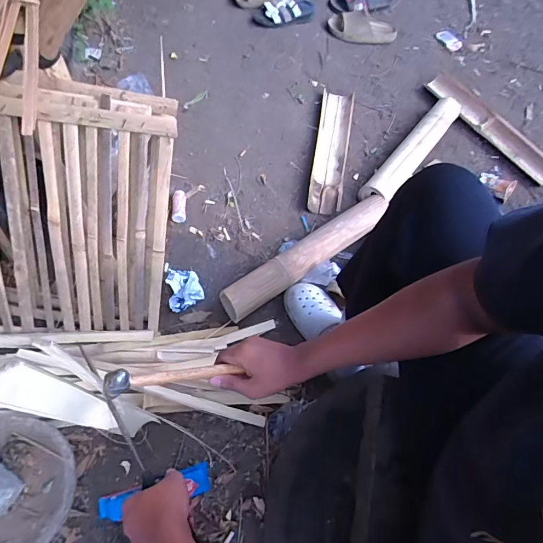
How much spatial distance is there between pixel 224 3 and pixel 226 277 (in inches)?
42.69

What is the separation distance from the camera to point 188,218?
1073mm

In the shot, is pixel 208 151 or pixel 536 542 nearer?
pixel 536 542

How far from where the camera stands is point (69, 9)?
594 mm

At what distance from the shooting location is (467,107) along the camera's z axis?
1.306 metres

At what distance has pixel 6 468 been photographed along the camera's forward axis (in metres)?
0.725

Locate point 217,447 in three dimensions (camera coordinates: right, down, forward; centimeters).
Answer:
(-11.5, 37.4, 83.6)

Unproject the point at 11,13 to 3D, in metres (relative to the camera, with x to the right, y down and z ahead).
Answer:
(-0.268, -0.266, 0.406)

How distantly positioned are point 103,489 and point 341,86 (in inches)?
53.20

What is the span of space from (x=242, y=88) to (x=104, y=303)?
2.800 feet

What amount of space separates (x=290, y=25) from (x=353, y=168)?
62.9cm

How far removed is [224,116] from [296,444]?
990mm

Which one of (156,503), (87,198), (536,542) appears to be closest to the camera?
(536,542)

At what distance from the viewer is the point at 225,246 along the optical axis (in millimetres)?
1048

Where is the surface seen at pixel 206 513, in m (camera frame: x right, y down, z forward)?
(-0.127, 0.470, 0.765)

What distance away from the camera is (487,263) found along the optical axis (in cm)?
39.1

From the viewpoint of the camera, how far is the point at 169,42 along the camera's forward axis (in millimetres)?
1327

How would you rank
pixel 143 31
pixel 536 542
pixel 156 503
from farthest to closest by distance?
pixel 143 31 > pixel 156 503 > pixel 536 542

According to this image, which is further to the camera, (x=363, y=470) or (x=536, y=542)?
(x=363, y=470)

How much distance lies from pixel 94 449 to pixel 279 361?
0.517m

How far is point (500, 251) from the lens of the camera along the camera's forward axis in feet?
1.244

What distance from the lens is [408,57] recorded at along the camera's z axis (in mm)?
1447

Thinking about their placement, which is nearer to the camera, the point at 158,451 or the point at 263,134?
the point at 158,451
